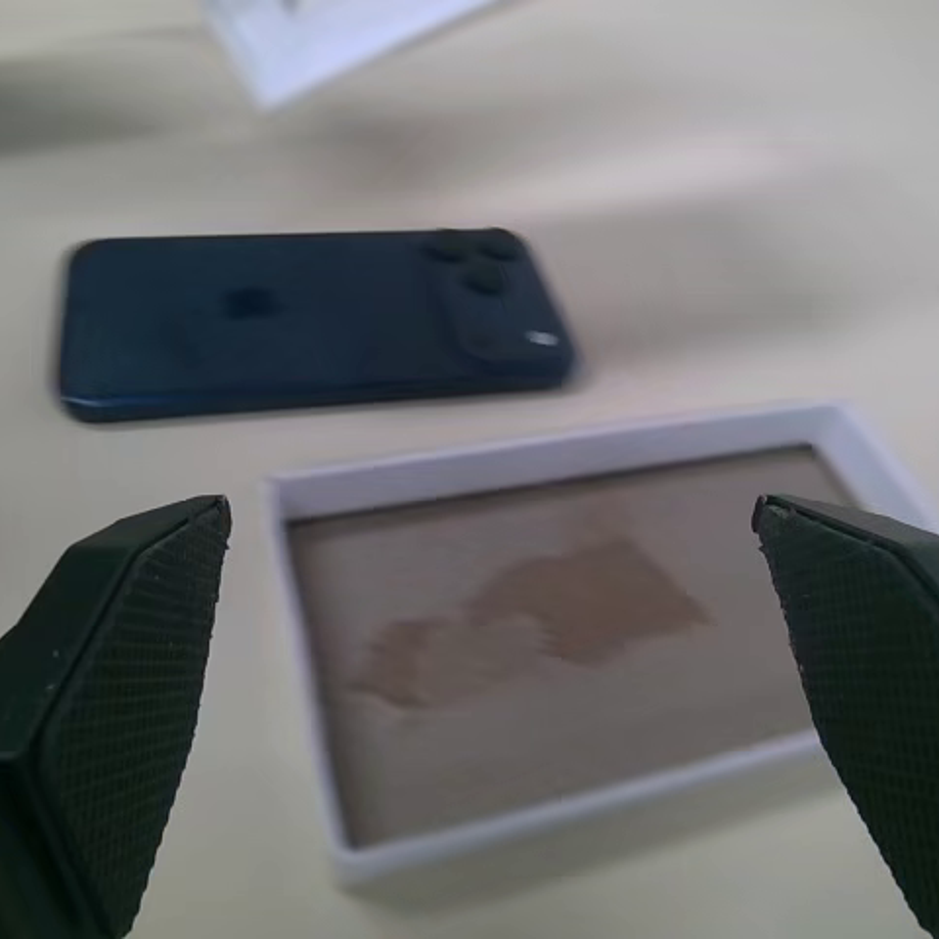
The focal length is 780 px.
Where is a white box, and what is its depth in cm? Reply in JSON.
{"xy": [873, 478], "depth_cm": 22.2}
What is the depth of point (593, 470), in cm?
22.0
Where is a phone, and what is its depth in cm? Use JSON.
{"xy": [225, 323], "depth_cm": 23.9}
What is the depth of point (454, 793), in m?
0.159
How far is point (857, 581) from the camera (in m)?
0.079
